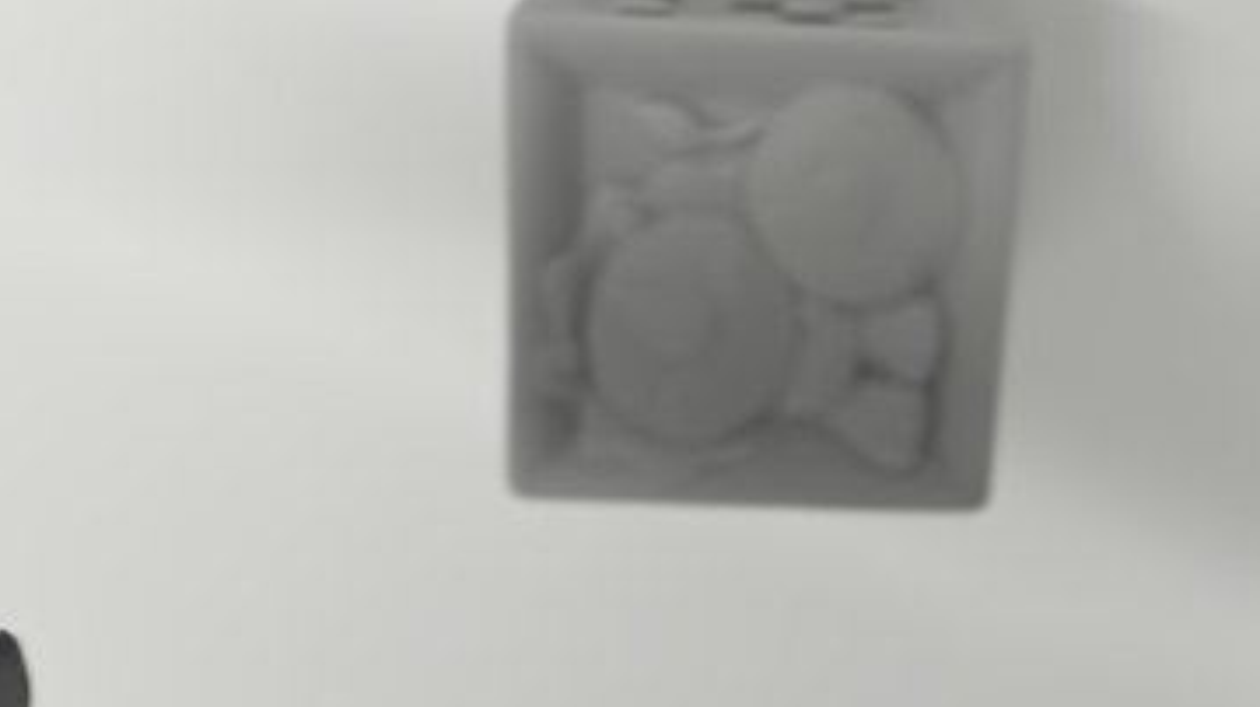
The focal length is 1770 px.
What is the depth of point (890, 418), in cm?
19.4
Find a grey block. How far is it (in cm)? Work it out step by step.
Location: (764, 183)
Endpoints: (513, 216), (1009, 233)
Size in pixels = √((1009 − 513)² + (233 − 216)²) = 496 px
True size ≈ 5.3 cm
Distance from the camera = focal length × true size / size in pixels = 1770 × 5.3 / 496 = 18.9 cm
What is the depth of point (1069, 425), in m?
0.247
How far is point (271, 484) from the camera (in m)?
0.251
